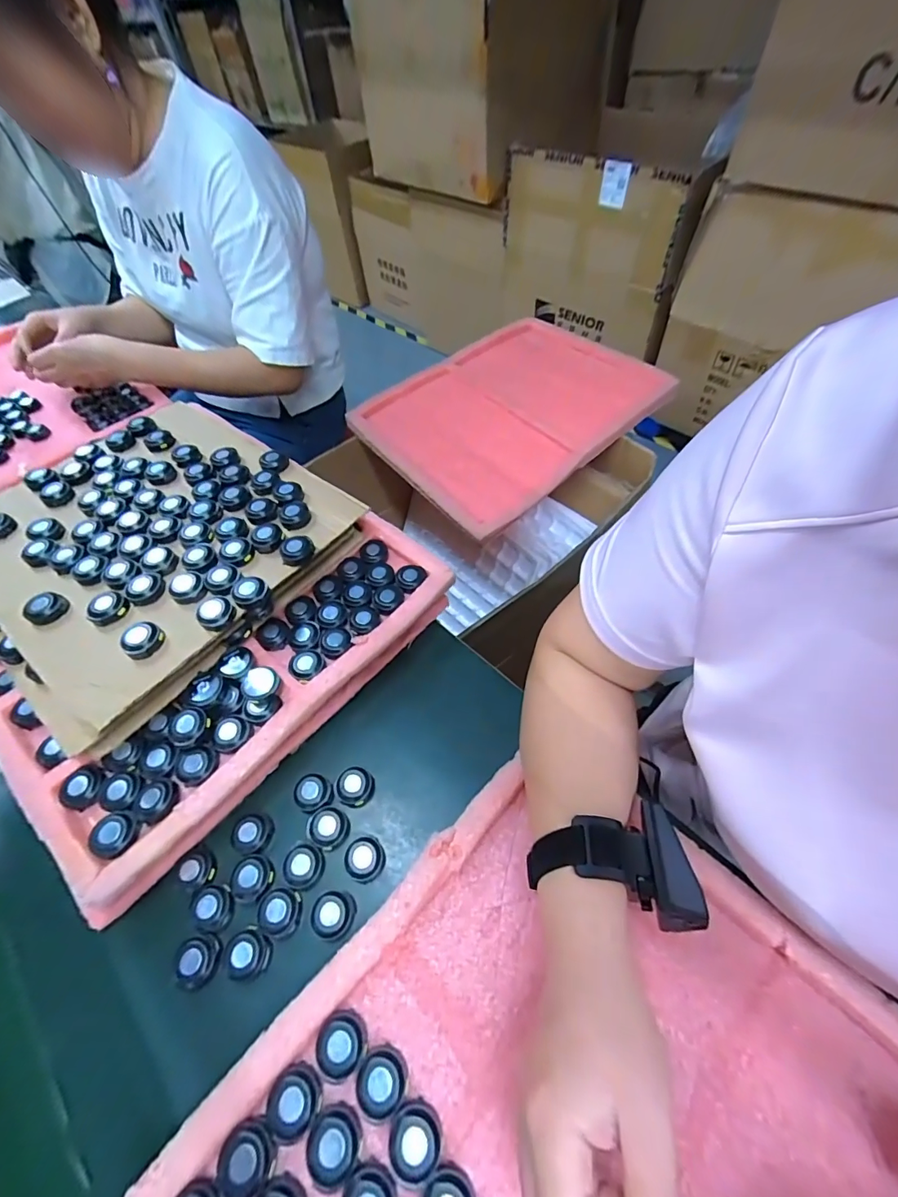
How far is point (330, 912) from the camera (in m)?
0.32
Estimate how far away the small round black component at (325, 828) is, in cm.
36.1
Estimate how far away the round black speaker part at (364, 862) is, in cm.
34.6
